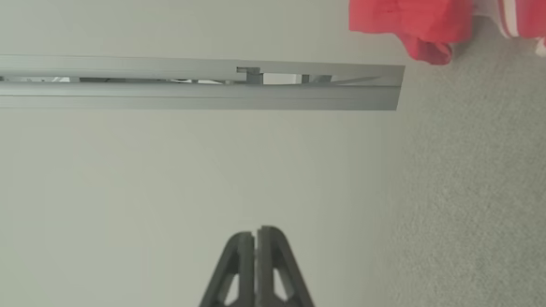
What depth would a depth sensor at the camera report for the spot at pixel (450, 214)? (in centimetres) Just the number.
29.3

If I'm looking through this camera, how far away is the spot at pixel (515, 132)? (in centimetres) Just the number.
22.6

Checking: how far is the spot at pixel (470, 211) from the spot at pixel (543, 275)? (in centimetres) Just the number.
7.0

